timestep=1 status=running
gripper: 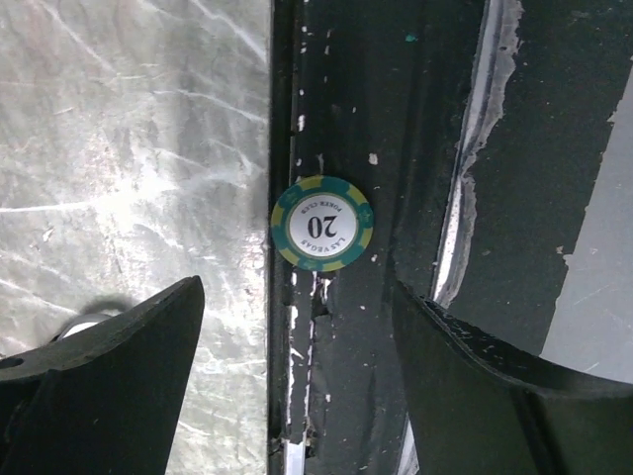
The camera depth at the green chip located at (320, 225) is 16.9cm.
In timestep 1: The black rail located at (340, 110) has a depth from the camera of 15.3cm.
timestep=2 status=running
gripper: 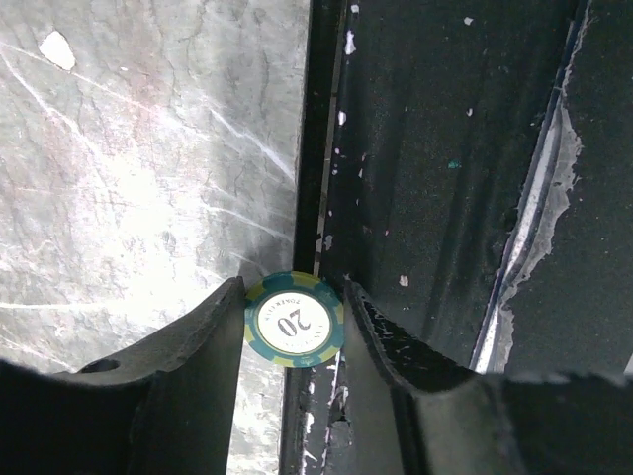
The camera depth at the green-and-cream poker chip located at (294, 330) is 14.6cm.
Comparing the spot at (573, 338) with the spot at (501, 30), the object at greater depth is the spot at (573, 338).
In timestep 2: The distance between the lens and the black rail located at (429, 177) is 13.3cm.
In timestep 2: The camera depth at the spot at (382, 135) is 12.8cm.
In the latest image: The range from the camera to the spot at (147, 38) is 12.0cm.
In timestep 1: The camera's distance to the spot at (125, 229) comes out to 17.0cm.
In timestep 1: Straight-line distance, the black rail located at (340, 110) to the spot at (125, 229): 9.7cm.
